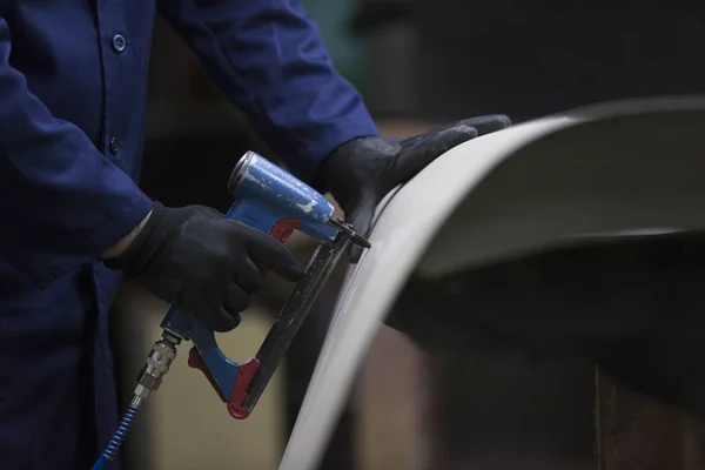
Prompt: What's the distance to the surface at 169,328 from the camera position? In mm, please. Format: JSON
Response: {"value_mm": 1110}

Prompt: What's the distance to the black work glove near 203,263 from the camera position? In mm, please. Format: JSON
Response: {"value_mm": 1095}

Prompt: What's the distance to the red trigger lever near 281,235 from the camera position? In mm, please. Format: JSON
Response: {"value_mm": 1119}

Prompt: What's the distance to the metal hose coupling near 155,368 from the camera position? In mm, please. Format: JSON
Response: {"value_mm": 1113}

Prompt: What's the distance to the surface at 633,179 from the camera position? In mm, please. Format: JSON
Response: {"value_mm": 1061}

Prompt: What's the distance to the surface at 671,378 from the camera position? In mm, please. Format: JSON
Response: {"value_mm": 1127}

